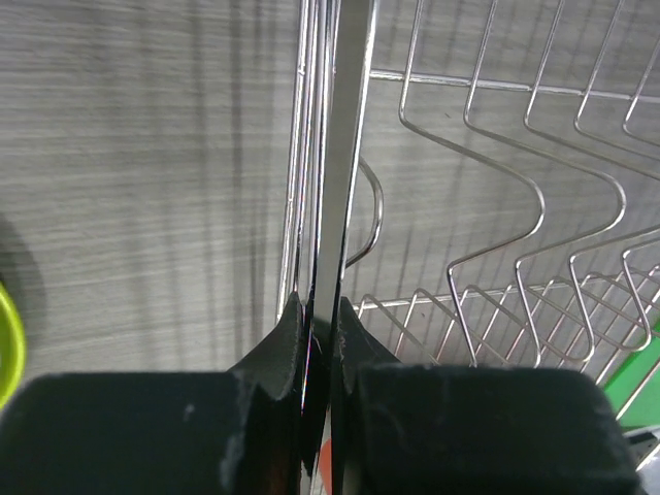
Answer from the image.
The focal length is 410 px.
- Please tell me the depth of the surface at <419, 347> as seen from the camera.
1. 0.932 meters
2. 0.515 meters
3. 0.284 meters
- 3
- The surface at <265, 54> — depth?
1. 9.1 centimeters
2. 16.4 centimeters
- 2
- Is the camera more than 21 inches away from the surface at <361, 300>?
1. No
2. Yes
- 1
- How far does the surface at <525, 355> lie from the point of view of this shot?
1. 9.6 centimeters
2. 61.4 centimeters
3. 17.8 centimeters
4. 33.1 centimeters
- 4
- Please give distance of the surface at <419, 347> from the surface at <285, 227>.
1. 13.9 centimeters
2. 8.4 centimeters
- 1
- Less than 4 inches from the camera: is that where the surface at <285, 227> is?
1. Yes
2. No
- 2
